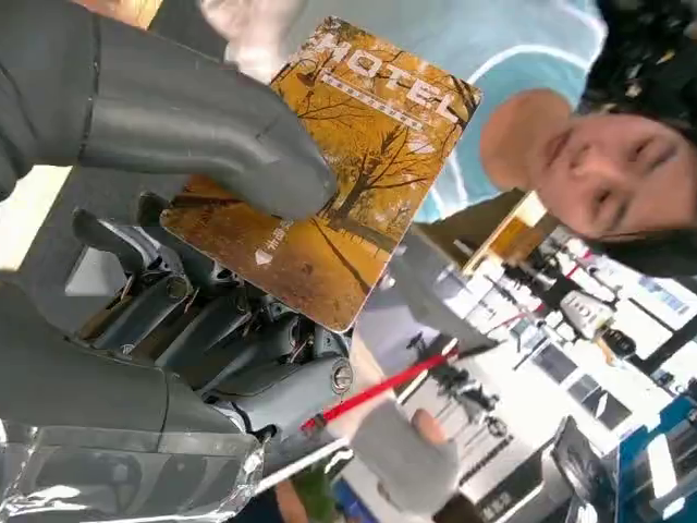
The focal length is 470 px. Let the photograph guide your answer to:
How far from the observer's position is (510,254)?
2361 millimetres

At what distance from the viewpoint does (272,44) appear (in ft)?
2.65

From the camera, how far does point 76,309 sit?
1730 mm

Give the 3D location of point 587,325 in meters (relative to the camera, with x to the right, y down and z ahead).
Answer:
(1.786, 0.480, 3.647)

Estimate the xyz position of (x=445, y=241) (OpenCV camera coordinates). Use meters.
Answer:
(0.505, -0.105, 2.513)

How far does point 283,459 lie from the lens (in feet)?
4.18

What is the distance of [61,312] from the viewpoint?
1685mm

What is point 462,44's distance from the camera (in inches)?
25.26

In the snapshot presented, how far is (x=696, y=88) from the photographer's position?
1507 millimetres

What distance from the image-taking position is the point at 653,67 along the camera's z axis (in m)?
1.62

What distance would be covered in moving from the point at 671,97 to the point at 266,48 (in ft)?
4.57

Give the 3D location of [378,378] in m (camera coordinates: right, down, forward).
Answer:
(0.148, 0.593, 2.396)

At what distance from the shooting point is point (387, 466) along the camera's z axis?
218.4 centimetres
